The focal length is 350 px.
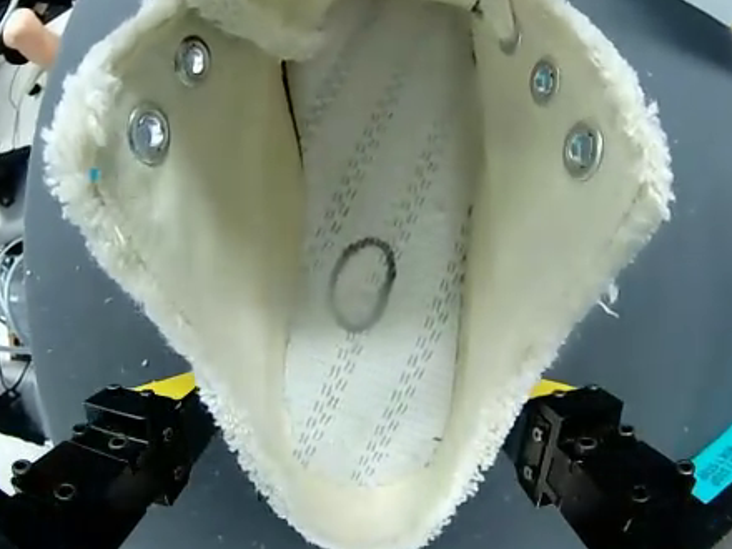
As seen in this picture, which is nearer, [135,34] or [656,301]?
[135,34]

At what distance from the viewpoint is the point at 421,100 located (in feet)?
0.444

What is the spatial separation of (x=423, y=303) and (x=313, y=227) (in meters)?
0.050

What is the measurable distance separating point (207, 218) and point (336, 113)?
3.50 inches

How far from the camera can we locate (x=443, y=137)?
135mm

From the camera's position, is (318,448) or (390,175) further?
(390,175)

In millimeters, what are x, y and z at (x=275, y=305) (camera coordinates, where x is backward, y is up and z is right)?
(-110, -10, -29)

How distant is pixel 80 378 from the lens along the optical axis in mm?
130

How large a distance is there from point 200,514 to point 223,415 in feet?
0.359

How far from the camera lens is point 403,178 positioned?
13.4cm

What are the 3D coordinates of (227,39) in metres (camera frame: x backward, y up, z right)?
(-0.061, 0.052, -0.031)

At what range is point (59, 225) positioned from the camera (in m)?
0.131

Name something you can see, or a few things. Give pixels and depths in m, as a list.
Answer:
- shoe [371,237]: 0.132 m

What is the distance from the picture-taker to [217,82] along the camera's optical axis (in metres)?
0.063

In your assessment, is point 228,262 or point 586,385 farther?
point 586,385

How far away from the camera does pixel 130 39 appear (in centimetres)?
3.9

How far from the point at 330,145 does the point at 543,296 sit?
0.104m

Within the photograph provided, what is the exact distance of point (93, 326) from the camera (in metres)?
0.131
